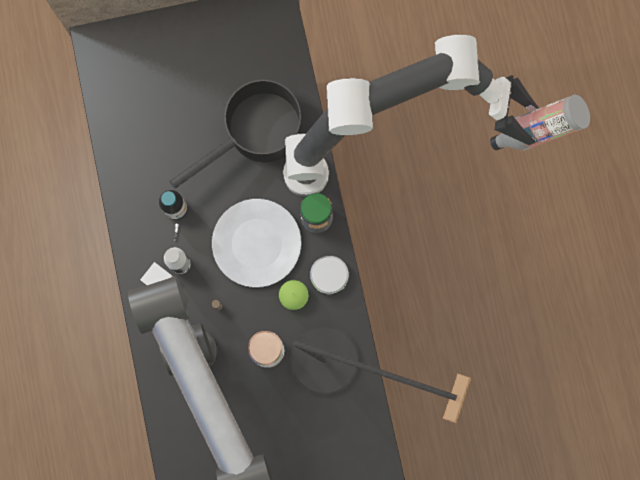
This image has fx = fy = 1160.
How far away from the viewer does the point at (502,132) sit, in meters?
Answer:
2.26 m.
Between the point at (359,240) and the can seen at (266,349), which is further from where the shot was taken?
Answer:
The point at (359,240).
Estimate the real-world distance between the plate seen at (256,242) and the jar seen at (316,213). Report lengths in meters.
Answer:
0.19 m.
What distance separates the can seen at (266,349) from the point at (171,63), in meters?
Answer:
0.71 m.
Work out how far the point at (183,349) is from the point at (502,132). Report lengths in meters.
Answer:
0.74 m.
Kindly provide the distance between the point at (359,240) and the point at (80,41). Report lengths in meters.
Answer:
1.20 m.
Say whether the jar seen at (316,213) is located less than 1 m from the camera that shot this.
Answer:
No.
Not the pixel distance, the real one: how far is the point at (294,105) from the point at (458,39), in meters?
Answer:
0.58 m.
